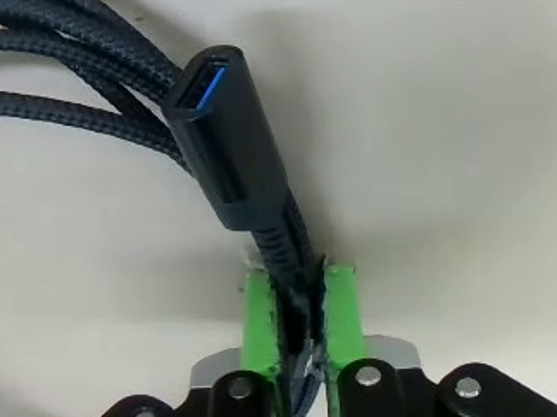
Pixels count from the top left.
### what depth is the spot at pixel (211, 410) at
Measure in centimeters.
I'd estimate 10.4 centimeters.

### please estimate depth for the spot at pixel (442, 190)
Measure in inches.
About 5.8 inches from the camera.

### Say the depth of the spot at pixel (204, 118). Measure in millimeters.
The spot at pixel (204, 118) sits about 101 millimeters away.

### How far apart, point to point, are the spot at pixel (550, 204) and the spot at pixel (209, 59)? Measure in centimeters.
Roughly 9.8 centimeters.

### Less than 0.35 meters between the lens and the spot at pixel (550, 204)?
yes

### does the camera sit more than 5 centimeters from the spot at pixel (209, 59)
yes

